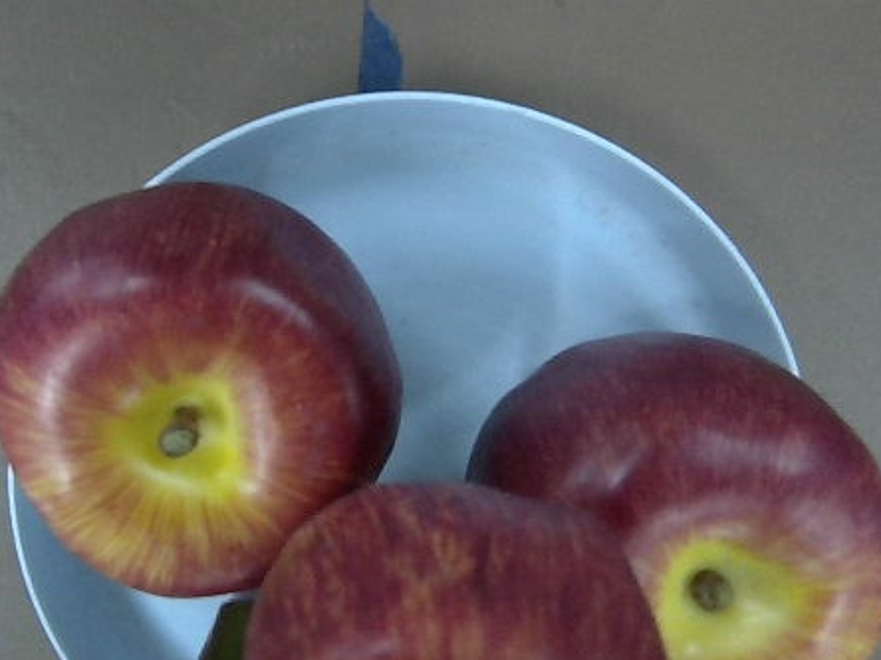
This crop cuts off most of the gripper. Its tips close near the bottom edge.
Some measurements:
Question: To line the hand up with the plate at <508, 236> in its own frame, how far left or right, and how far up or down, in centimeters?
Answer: right 2.7 cm, up 7.2 cm

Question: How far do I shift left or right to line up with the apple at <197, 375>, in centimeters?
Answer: left 3.6 cm

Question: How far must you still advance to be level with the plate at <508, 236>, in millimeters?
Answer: around 58 mm

